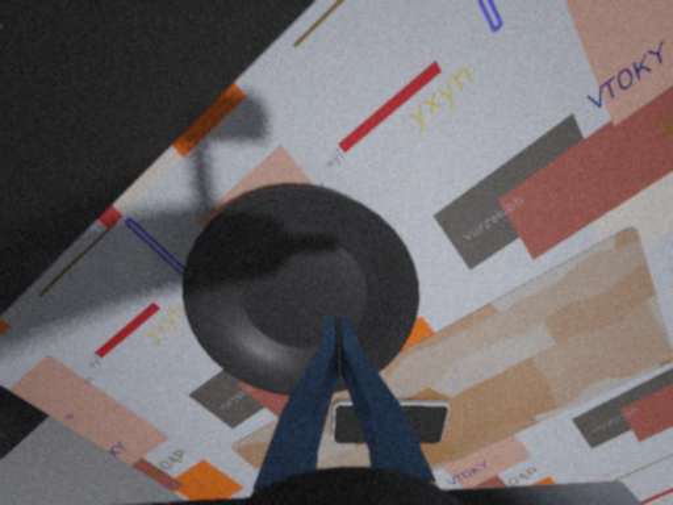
Prompt: Estimate depth: the plate at (295, 283).
Response: 27.8 cm

Prompt: Looking at this photo, is the phone at (417, 410) farther from the camera than pixel (136, 111)?
Response: no

Prompt: Identify the one closer to the camera: pixel (447, 439) or pixel (256, 151).
Response: pixel (256, 151)

